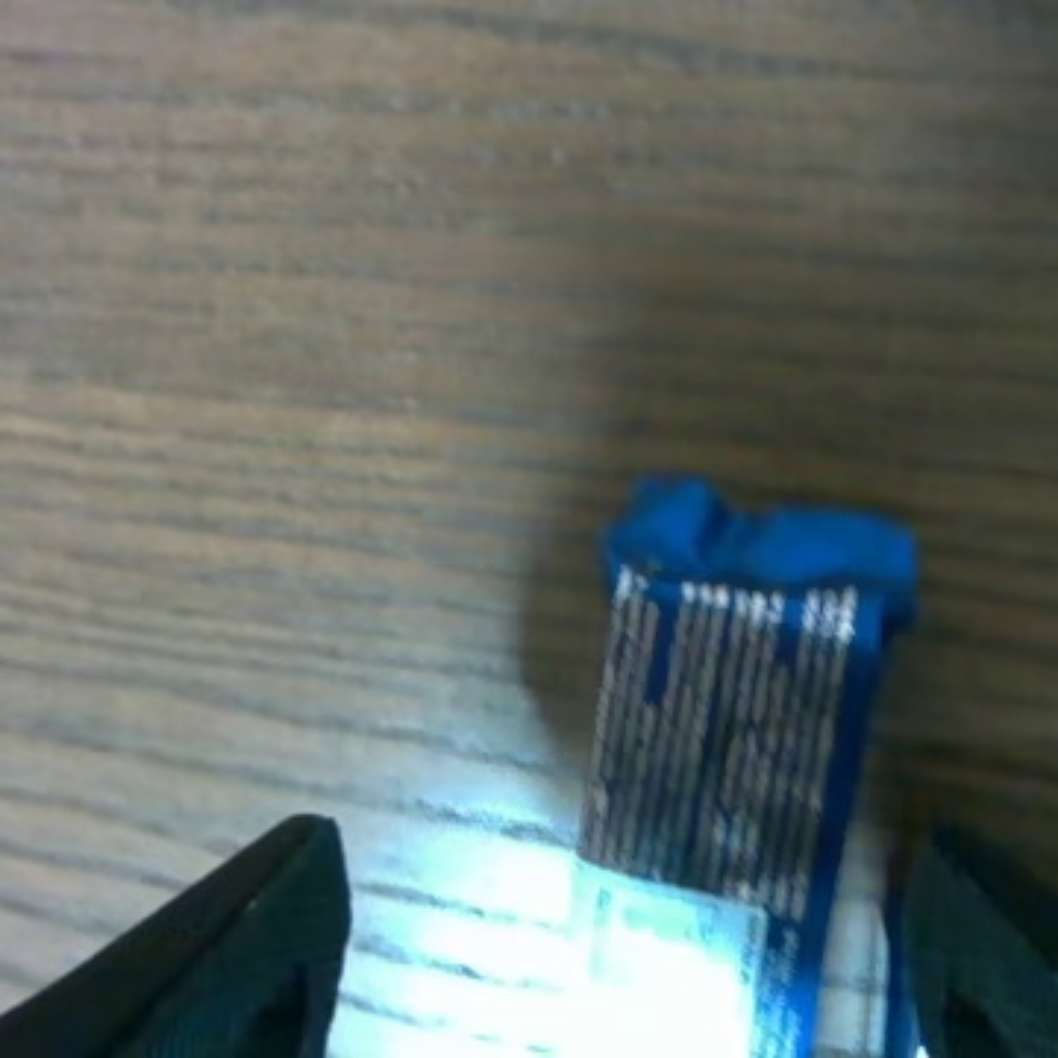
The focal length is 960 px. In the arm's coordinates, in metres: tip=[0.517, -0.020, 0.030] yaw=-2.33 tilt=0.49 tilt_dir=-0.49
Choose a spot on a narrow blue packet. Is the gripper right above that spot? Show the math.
Narrow blue packet: at (745, 733)
Spot straight below the gripper: (633, 816)
Gap right in the image ~ 0.014 m
Gap up in the image ~ 0.010 m
Image right, in the arm's axes = (cos(yaw), sin(yaw)) = (cos(-2.33), sin(-2.33)) = (-0.688, -0.725)
Image up, in the arm's axes = (-sin(yaw), cos(yaw)) = (0.725, -0.688)
Move = gap right * image right + gap up * image up = 0.014 * (-0.688, -0.725) + 0.010 * (0.725, -0.688) = (-0.002, -0.017) m
New position = tip + move = (0.517, -0.020) + (-0.002, -0.017) = (0.515, -0.037) m
Length of the move = sqrt((-0.002)**2 + (-0.017)**2) = 0.017 m
Lined up (within 0.02 m)? 0.017 < 0.02, so yes
